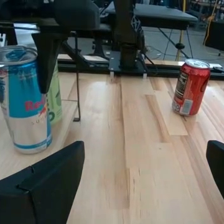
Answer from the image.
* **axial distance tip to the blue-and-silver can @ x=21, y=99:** 11.8 cm.
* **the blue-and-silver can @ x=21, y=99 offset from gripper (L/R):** Left 12.9 cm.
